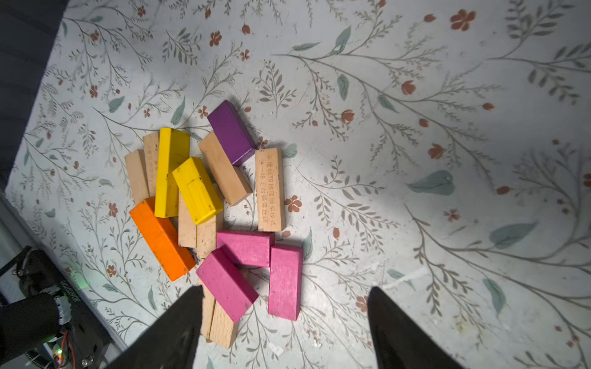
Exercise: find the lateral displacement from the fingertips to the magenta block at [235, 294]. [mm] No need to be exact.
Answer:
49 mm to the left.
Are my finger tips less than 60 mm off from the plain tan block at [231, 180]? Yes or no?
Answer:
No.
How much up-down offset separates the purple block at [235, 139] from the TCP's approach line in the tool frame (mm)? No need to be exact.
Answer:
28 mm up.
How far must the jaws travel forward to reach the level of the purple block at [235, 139] (mm)? No need to be exact.
Answer:
146 mm.
L/R offset to the purple block at [235, 139] from the tips (mm)? No need to be exact.
Answer:
55 mm to the left.
